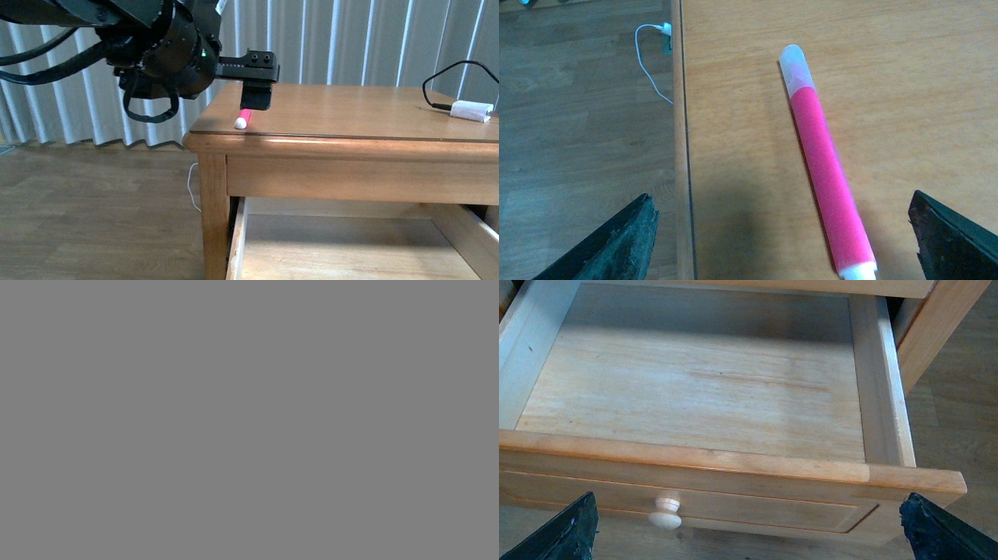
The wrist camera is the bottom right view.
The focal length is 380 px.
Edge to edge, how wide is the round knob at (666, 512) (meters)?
Something like 0.019 meters.

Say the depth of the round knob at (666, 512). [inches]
The camera is 10.4 inches from the round knob at (666, 512).

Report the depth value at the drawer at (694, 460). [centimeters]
Close to 21.6 centimeters.

